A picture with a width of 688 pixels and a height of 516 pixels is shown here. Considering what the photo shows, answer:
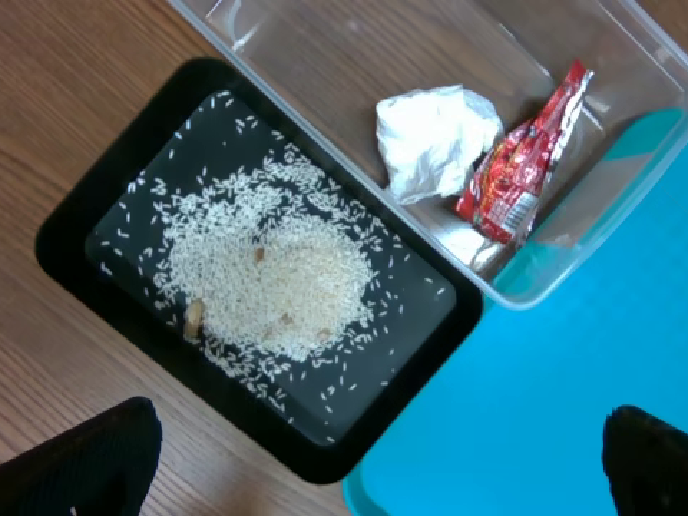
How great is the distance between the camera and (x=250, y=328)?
0.364m

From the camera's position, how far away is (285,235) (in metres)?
0.361

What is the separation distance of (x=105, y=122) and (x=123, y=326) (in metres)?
0.153

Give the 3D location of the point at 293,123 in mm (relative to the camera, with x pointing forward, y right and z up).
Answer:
(353, -37, 100)

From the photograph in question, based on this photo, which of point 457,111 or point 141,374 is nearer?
point 457,111

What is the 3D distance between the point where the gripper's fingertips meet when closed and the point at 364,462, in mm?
298

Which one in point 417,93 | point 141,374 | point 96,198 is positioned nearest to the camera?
point 417,93

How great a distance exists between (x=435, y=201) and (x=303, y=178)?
10.3 centimetres

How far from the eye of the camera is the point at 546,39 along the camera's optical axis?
1.075 ft

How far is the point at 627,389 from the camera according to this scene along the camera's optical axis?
361 millimetres

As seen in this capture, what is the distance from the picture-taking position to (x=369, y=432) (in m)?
0.356

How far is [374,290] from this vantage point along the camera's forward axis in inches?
14.23

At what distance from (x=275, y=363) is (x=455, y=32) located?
0.292 metres

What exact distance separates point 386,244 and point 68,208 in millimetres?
223

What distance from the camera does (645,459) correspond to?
0.077 metres

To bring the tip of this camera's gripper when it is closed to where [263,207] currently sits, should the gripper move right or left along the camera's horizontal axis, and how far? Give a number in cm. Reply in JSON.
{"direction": "left", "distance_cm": 6.8}

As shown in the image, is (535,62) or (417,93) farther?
(535,62)

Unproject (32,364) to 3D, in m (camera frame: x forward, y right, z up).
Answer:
(0.373, -0.236, -0.081)

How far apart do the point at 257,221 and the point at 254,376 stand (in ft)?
0.391

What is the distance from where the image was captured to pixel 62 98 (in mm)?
365

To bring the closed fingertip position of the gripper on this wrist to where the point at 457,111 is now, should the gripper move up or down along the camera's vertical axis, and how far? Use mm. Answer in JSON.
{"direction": "up", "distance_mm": 134}

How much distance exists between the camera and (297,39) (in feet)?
1.178

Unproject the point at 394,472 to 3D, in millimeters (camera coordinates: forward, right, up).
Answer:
(366, 41, -170)

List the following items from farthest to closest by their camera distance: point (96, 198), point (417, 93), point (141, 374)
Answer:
point (141, 374) > point (96, 198) > point (417, 93)

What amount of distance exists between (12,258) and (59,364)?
87mm

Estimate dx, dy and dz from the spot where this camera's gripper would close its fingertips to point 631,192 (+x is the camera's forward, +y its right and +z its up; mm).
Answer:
(163, 161, 72)

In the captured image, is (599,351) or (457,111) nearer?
(457,111)
